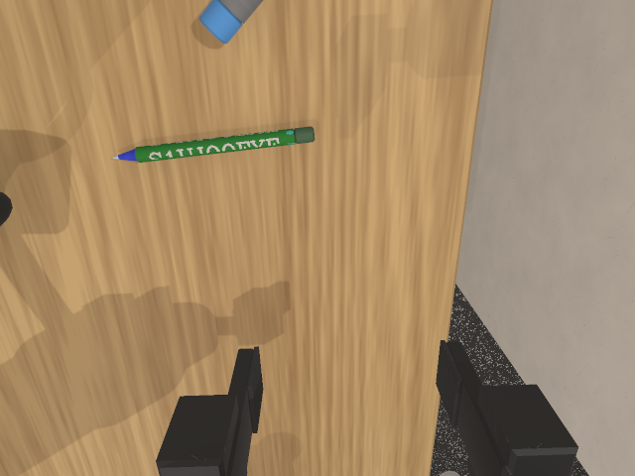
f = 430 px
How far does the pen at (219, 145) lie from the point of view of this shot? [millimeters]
213
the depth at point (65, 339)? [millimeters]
264
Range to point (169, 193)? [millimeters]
230
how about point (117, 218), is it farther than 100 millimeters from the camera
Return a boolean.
True
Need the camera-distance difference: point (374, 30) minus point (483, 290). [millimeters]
-763
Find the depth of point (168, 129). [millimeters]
215
